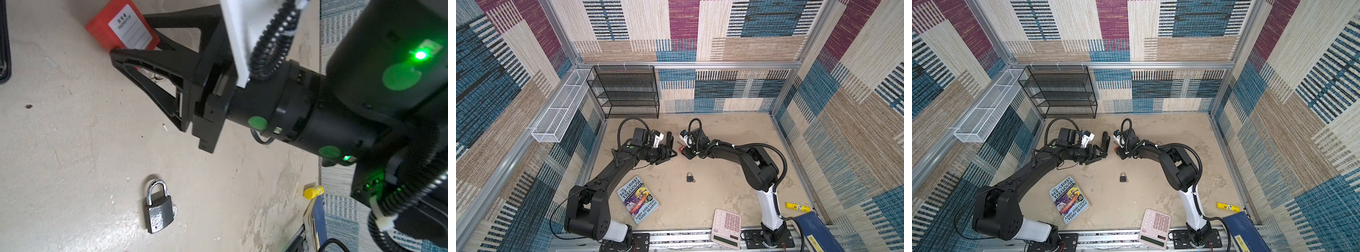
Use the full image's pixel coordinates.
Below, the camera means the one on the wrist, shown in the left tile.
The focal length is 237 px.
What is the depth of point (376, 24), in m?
0.117
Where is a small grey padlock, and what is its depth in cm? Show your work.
Pixel: (159, 211)
Opposite edges: (146, 207), (172, 204)
Size in the image = sqrt((172 - 146)**2 + (207 - 204)**2) = 26 px
Real size ~ 3.0 cm
Depth = focal length * real size / size in the image = 237 * 3.0 / 26 = 27.3 cm
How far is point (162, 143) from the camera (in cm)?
26.6
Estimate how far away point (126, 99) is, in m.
0.231
